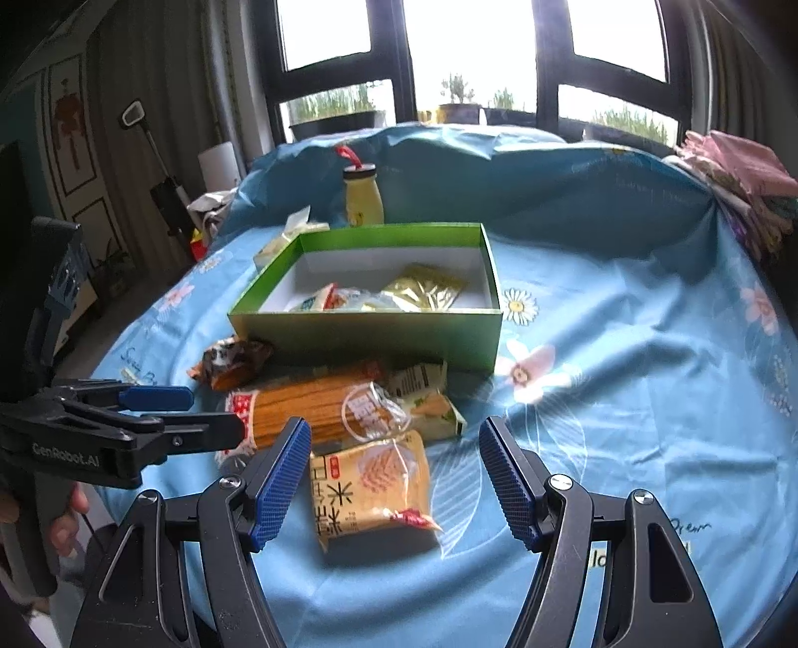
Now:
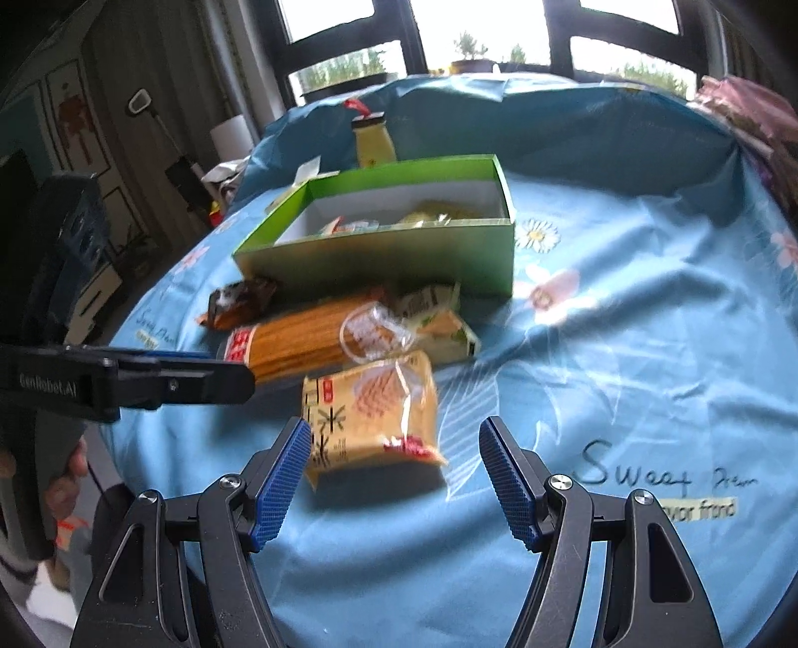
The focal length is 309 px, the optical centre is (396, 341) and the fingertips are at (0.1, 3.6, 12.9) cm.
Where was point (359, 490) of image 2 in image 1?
[364, 551]
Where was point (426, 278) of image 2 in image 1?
[416, 355]
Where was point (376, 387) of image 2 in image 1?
[378, 465]
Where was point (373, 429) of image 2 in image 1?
[378, 503]
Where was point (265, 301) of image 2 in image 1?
[259, 363]
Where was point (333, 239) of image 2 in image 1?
[329, 314]
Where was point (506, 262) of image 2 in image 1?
[491, 345]
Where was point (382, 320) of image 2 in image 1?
[380, 402]
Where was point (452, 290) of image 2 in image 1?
[440, 369]
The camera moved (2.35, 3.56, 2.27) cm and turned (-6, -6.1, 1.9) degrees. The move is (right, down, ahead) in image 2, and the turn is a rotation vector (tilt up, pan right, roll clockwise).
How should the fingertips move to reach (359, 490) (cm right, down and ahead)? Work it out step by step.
Match in image 1: (364, 551)
Lens distortion: large, but it mostly cancels out here
With the camera's turn undone = (364, 551) rotated by (6, 6.1, -1.9) degrees = (404, 506)
Parallax in x = 404 - 359 = 45 px
Pixels from centre = 404 - 396 = 8 px
Depth = (focal length * move right - pixels from centre * move ahead) / parallax = (309 * 2.35 - 8 * 2.27) / 45 = (726.15 - 18.16) / 45 = 707.99 / 45 = 15.7 cm
Right of the camera ~ -2.1 cm
Down from the camera ~ 8.3 cm
Offset = (right, down, depth) - fingertips = (-2.1, 8.3, 15.7) - (0.1, 3.6, 12.9) = (-2.2, 4.7, 2.8) cm
Would the fingertips close on that exact spot? no
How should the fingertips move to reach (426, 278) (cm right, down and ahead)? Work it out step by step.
Match in image 1: (416, 355)
Lens distortion: small
With the camera's turn undone = (416, 355) rotated by (6, 6.1, -1.9) degrees = (449, 321)
Parallax in y = 321 - 278 = 43 px
Pixels from centre = 321 - 341 = -20 px
Depth = (focal length * move down - pixels from centre * move ahead) / parallax = (309 * 3.56 - (-20) * 2.27) / 43 = (1100.04 - (-45.4)) / 43 = 1145.44 / 43 = 26.6 cm
Right of the camera = (x - centre x) * depth / focal length = (426 - 396) * 26.6 / 309 = 2.6 cm
Down from the camera = (y - centre y) * depth / focal length = (278 - 341) * 26.6 / 309 = -5.4 cm
Offset = (right, down, depth) - fingertips = (2.6, -5.4, 26.6) - (0.1, 3.6, 12.9) = (2.5, -9.0, 13.7) cm
Would the fingertips close on that exact spot? no
